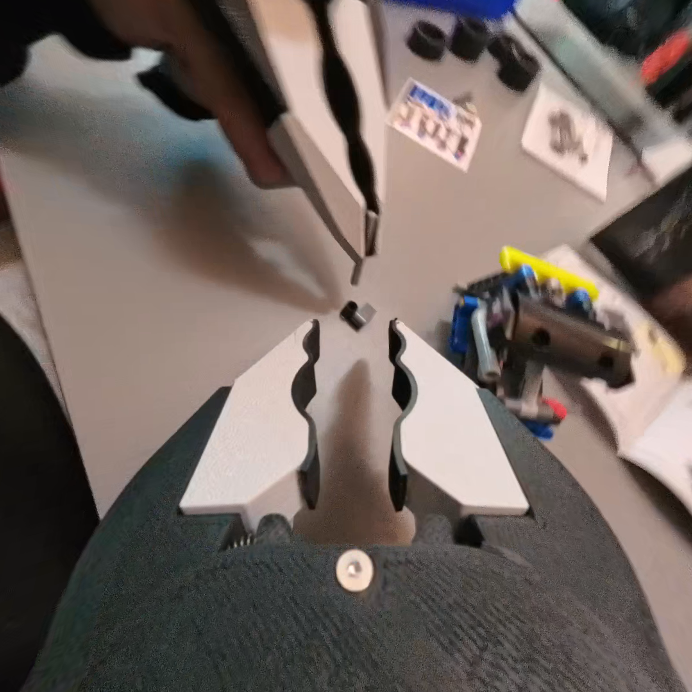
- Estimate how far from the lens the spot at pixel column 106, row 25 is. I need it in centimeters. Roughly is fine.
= 14
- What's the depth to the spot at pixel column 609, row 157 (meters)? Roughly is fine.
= 0.35
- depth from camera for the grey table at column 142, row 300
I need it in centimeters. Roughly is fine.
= 16
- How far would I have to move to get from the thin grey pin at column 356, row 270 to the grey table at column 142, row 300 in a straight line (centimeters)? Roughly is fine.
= 11
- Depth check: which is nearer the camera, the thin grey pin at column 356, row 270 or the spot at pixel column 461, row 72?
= thin grey pin at column 356, row 270
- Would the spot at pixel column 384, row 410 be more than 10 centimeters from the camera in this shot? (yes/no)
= yes
